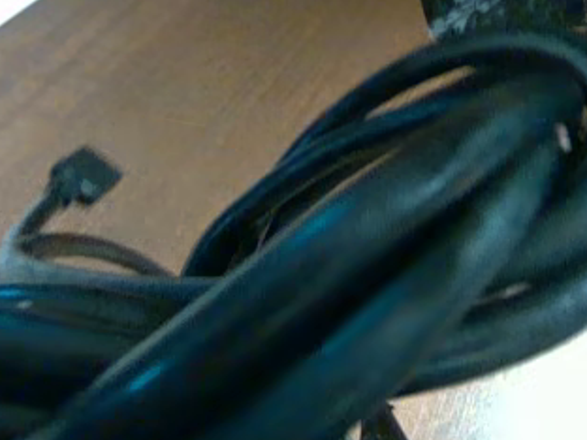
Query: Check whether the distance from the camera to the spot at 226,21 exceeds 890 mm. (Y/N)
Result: N.
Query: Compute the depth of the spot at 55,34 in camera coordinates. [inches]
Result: Its depth is about 24.9 in.
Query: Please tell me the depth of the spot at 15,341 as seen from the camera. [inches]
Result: Somewhere near 2.8 in.
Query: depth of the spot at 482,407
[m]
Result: Close to 0.379 m.
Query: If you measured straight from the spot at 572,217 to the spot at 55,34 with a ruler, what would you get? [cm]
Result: The distance is about 65.5 cm.
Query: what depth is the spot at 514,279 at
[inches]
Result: Maybe 2.6 in.
